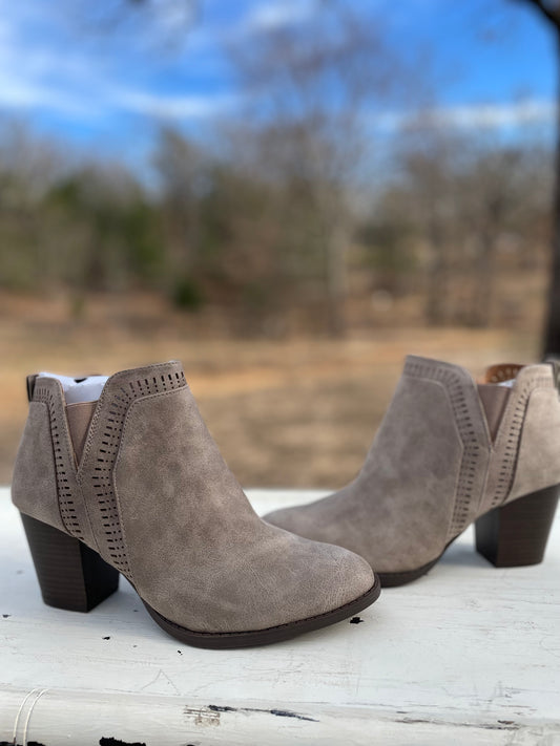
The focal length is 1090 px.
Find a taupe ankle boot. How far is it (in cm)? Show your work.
Location: (164, 516)
Endpoints: (28, 422), (331, 623)
Apparent size = √((331 - 28)² + (623 - 422)²) = 364 px
Real size ≈ 21.6 cm
Depth = focal length · real size / apparent size = 1090 · 21.6 / 364 = 64.7 cm
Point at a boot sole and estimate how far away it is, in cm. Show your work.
Location: (100, 579)
Endpoints: (34, 563), (365, 608)
Apparent size = √((365 - 34)² + (608 - 563)²) = 334 px
Real size ≈ 20.8 cm
Depth = focal length · real size / apparent size = 1090 · 20.8 / 334 = 67.9 cm
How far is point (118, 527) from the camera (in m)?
0.65
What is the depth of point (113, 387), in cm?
64.4
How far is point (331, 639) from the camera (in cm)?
63.5
